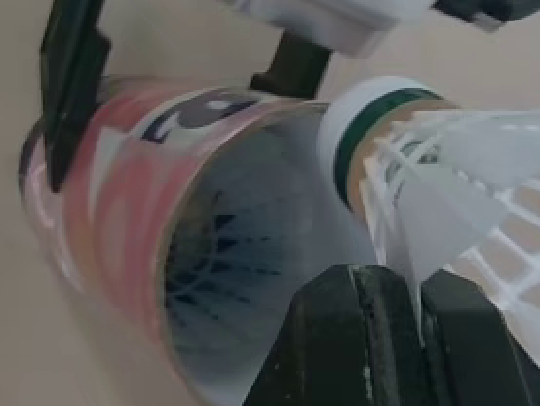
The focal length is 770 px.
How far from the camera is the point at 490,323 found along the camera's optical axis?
7.3cm

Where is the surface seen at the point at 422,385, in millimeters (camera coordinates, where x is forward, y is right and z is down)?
(68, 14, 17)

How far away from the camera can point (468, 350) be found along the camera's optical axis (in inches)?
2.74

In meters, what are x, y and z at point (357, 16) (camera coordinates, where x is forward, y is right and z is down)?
(0.162, 0.019, -0.039)

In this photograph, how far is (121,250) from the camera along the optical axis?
18.0 cm

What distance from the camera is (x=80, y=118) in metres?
0.217

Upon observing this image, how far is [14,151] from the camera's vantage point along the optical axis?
0.274 meters

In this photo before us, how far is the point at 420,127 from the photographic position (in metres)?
0.123

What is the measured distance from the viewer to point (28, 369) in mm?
243

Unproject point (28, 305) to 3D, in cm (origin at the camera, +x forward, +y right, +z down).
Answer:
(25.2, -7.8, 3.4)

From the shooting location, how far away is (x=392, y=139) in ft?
0.409

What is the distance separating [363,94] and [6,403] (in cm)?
15.7

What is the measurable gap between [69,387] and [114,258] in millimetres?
82

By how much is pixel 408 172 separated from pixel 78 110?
0.418 feet

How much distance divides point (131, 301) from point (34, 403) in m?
0.083

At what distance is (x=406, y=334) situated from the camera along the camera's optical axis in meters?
0.074
